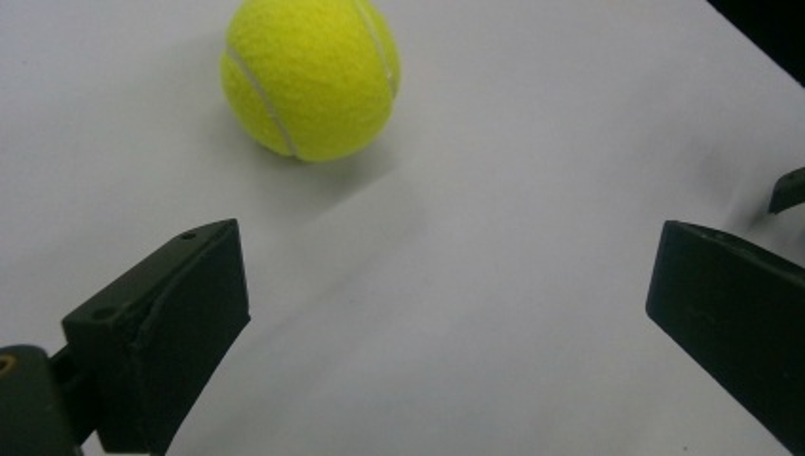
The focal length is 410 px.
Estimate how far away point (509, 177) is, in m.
0.22
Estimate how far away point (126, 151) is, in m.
0.16
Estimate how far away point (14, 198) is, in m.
0.14
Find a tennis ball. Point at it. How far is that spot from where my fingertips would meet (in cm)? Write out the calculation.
Where the fingertips would meet: pixel (439, 235), depth ≈ 11.2 cm
Tennis ball: pixel (308, 59), depth ≈ 13.1 cm
Ahead = object depth - fingertip depth = 13.1 - 11.2 = 1.9 cm
Right of the fingertips ≈ -4.0 cm
Down from the fingertips ≈ -5.6 cm
Distance = √(ahead² + right² + down²) = √(1.9² + (-4.0)² + (-5.6)²) = 7.1 cm
